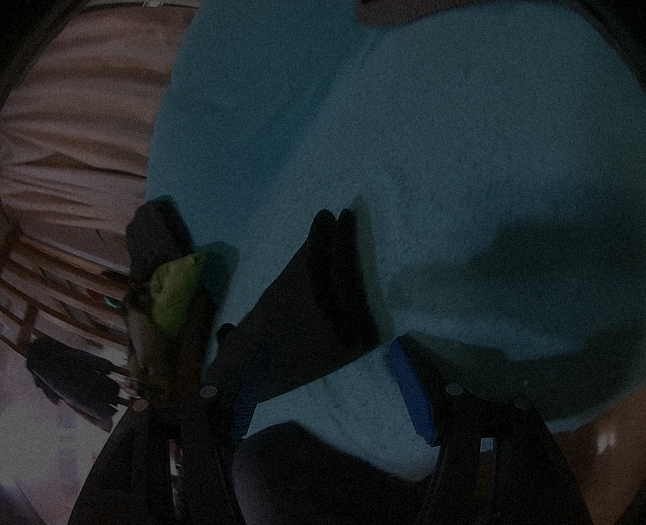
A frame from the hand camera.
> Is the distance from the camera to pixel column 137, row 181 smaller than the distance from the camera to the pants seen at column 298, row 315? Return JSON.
{"estimate": false}
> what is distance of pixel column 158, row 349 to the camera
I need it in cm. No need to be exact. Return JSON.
{"estimate_cm": 69}
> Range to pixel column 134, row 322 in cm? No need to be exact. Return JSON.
{"estimate_cm": 71}
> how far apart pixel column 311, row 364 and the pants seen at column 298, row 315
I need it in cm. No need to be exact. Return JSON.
{"estimate_cm": 4}
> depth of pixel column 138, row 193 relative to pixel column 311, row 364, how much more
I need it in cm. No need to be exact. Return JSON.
{"estimate_cm": 71}
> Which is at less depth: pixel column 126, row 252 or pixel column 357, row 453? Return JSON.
{"estimate": "pixel column 357, row 453"}
